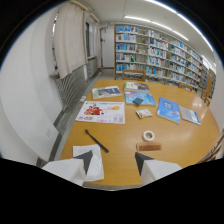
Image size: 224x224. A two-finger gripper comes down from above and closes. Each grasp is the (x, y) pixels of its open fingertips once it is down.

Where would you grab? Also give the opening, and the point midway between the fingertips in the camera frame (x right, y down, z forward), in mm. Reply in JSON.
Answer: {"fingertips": [[142, 133], [155, 140]], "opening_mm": 85, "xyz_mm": [199, 132, 434]}

